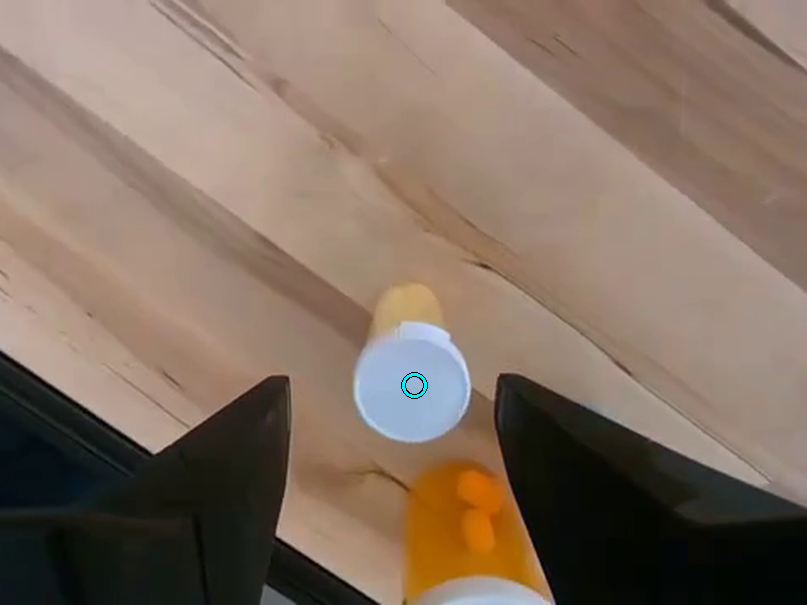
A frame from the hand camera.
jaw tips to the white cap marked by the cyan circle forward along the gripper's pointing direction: 1.3 cm
